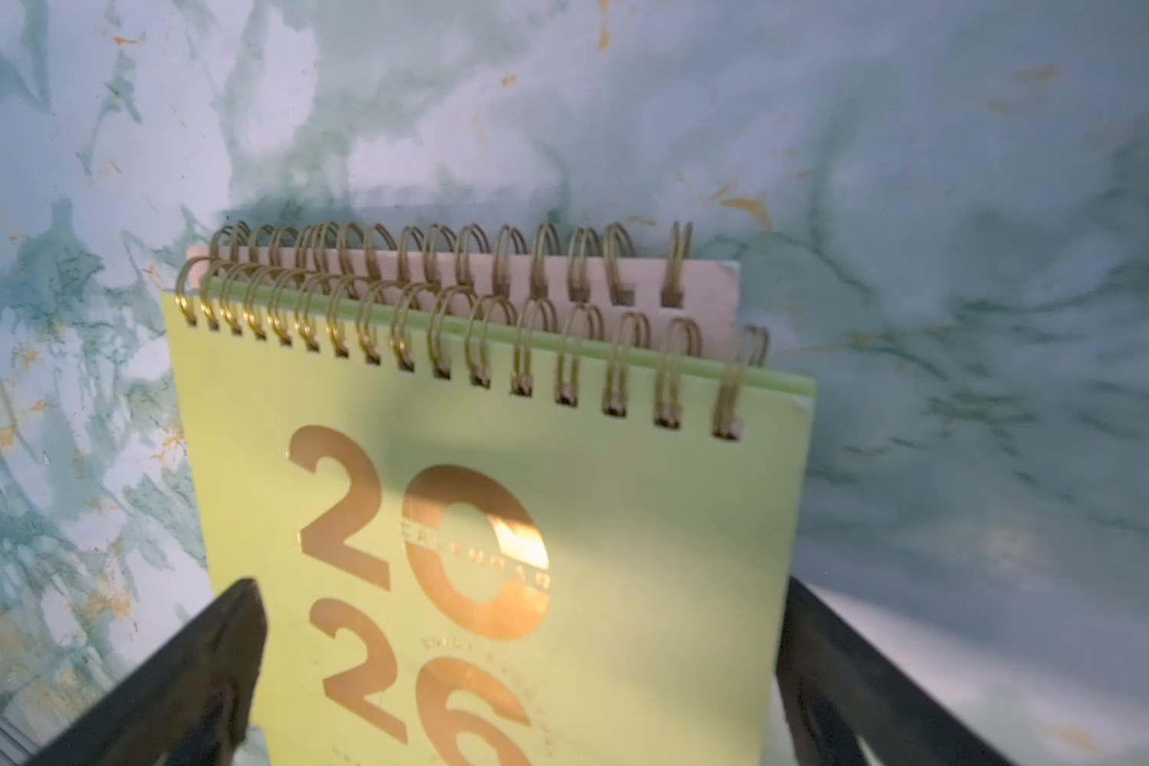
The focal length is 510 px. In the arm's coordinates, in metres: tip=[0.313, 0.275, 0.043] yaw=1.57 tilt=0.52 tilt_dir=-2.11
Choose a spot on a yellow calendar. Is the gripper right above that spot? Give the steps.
Yellow calendar: pixel (499, 492)
Going straight down, the gripper lands at: (522, 579)
Offset right in the image ≈ -0.004 m
Offset up in the image ≈ 0.017 m
Image right, in the arm's axes = (cos(yaw), sin(yaw)) = (cos(1.57), sin(1.57)) = (0.001, 1.000)
Image up, in the arm's axes = (-sin(yaw), cos(yaw)) = (-1.000, 0.001)
Move = offset right × image right + offset up × image up = -0.004 × (0.001, 1.000) + 0.017 × (-1.000, 0.001) = (-0.017, -0.004) m
Goal = tip + move = (0.313, 0.275) + (-0.017, -0.004) = (0.296, 0.271) m
Distance to move = √((-0.017)² + (-0.004)²) = 0.017 m
Lined up (within 0.02 m)? 0.017 < 0.02, so yes
